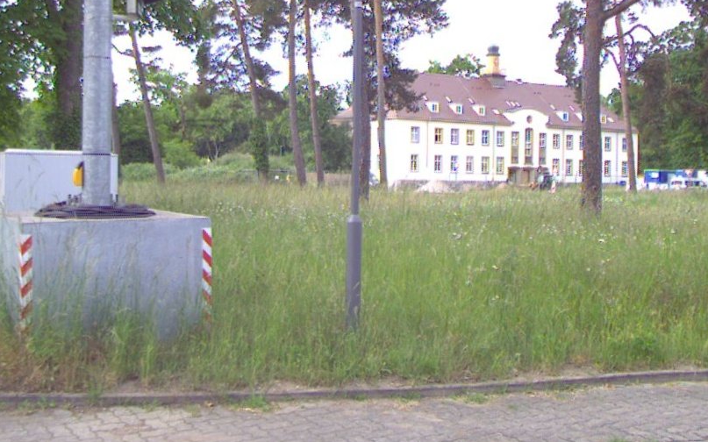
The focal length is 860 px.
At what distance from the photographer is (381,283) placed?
23.3ft

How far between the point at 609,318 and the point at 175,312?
137 inches

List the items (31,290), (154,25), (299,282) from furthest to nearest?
(154,25) > (299,282) > (31,290)

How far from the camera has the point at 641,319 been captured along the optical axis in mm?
7241

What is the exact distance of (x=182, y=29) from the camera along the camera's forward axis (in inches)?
776

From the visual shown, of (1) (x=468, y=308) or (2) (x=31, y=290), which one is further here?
(1) (x=468, y=308)

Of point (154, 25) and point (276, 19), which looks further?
point (276, 19)

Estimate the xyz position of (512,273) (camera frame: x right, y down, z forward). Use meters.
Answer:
(1.50, 0.47, 8.47)

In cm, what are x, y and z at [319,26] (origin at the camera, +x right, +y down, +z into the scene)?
(-242, -1275, 5831)

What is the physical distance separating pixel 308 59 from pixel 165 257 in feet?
158

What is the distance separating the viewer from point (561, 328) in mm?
6983

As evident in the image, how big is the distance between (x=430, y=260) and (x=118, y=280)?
301 centimetres

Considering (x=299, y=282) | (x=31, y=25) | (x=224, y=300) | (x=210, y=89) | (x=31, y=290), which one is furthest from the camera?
(x=210, y=89)

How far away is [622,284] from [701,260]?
4.28ft

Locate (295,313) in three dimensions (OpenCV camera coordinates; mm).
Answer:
(-457, 666, 6533)

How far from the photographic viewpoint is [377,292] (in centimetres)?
659

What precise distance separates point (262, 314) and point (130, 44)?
1700 inches

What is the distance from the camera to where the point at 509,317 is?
7.26 meters

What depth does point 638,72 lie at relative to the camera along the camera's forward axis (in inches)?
774

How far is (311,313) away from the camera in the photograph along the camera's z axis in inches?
256

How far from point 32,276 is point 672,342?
487 cm

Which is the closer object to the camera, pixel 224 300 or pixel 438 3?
pixel 224 300

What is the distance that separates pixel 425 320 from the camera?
22.3ft
